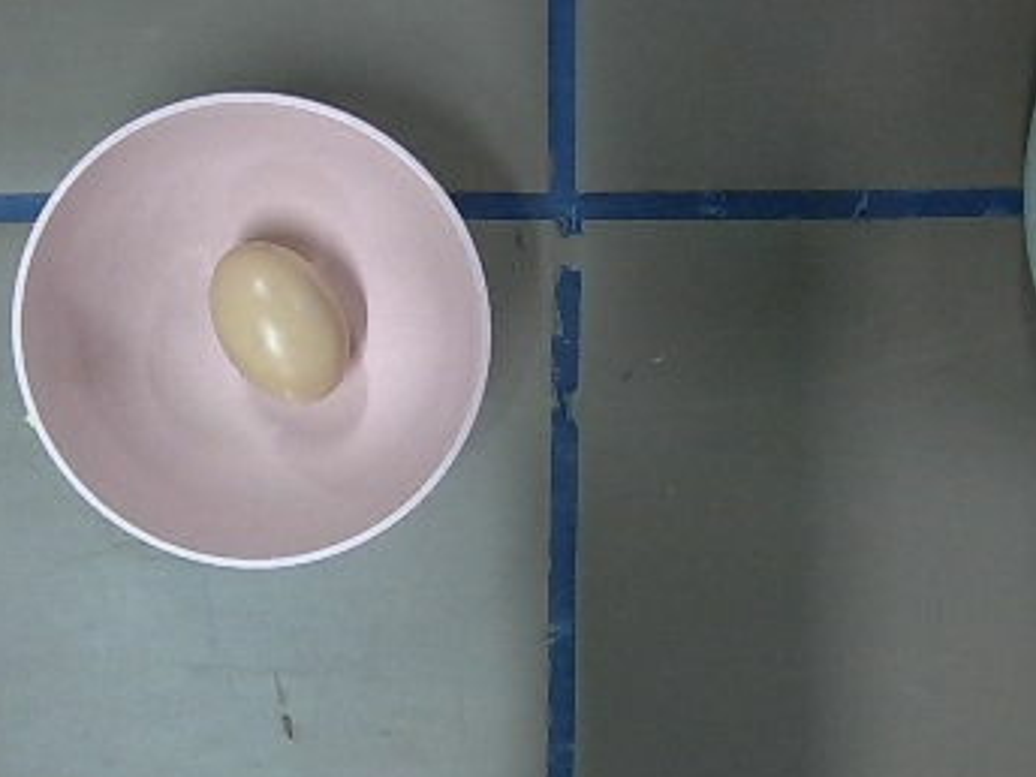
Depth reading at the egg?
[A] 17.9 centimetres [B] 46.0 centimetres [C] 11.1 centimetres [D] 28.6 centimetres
B
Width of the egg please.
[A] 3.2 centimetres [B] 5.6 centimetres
B
